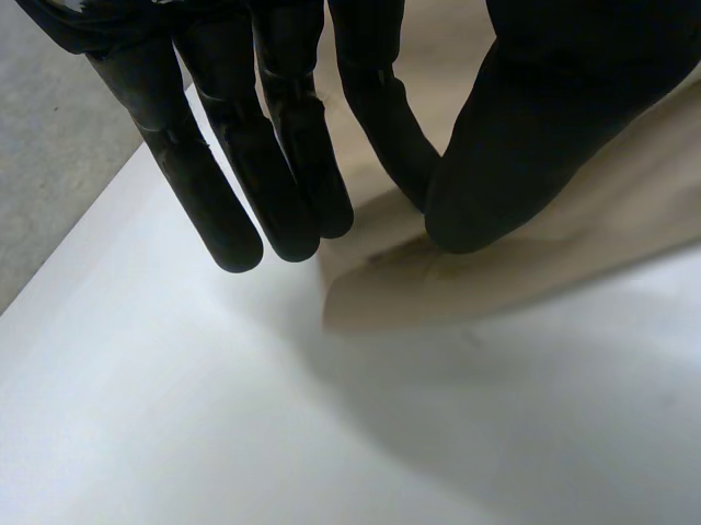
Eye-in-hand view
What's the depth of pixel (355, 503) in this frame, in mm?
127
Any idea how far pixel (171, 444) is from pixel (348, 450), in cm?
9.6
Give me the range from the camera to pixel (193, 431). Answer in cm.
18.5
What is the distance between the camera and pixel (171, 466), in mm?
181
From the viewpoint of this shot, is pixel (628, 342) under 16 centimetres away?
yes
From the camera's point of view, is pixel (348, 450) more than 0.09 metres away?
yes
